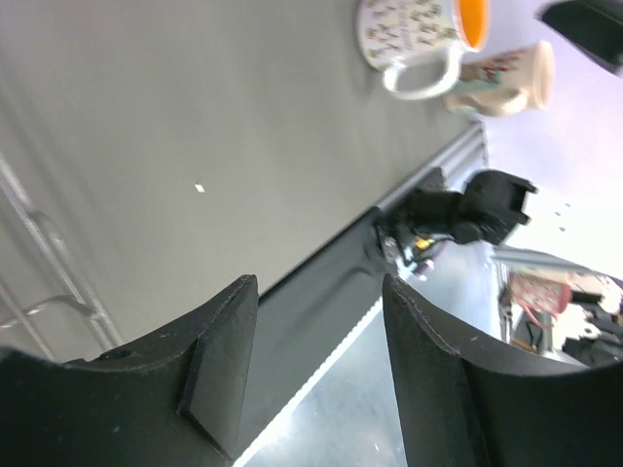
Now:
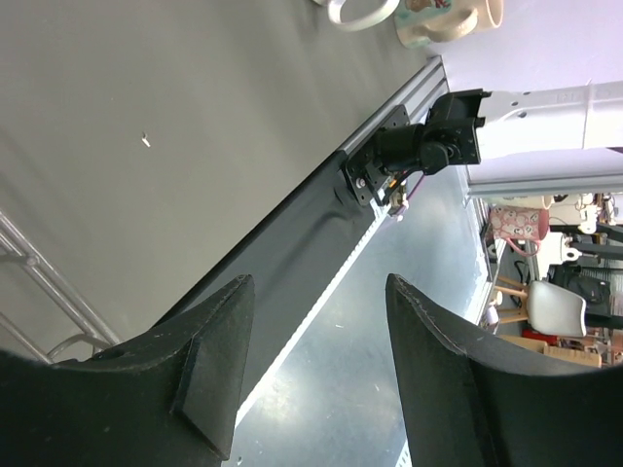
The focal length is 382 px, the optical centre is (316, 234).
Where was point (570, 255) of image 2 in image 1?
[588, 331]
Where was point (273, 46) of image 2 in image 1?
[327, 105]
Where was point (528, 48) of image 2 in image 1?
[569, 128]
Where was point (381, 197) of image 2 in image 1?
[407, 257]
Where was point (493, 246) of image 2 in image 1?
[508, 309]
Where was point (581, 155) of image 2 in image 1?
[612, 238]
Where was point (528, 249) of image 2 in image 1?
[544, 320]
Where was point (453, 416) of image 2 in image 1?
on the gripper
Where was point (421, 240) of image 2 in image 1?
[440, 301]
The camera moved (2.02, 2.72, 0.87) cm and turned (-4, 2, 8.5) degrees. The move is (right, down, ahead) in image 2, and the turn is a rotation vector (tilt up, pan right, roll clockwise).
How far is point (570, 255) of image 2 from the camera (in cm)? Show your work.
Match in image 1: (588, 331)
Lens distortion: small
With the camera's turn undone = (588, 331) rotated by (4, -2, -8.5) degrees = (574, 263)
Parallax in y = 263 - 255 = 8 px, too small to triangulate
Depth by eye: about 131.1 cm
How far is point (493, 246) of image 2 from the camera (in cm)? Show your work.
Match in image 1: (508, 309)
Lens distortion: small
With the camera's turn undone = (508, 309) rotated by (4, -2, -8.5) degrees = (497, 253)
Parallax in y = 253 - 246 = 7 px, too small to triangulate
Depth by eye: about 98.6 cm
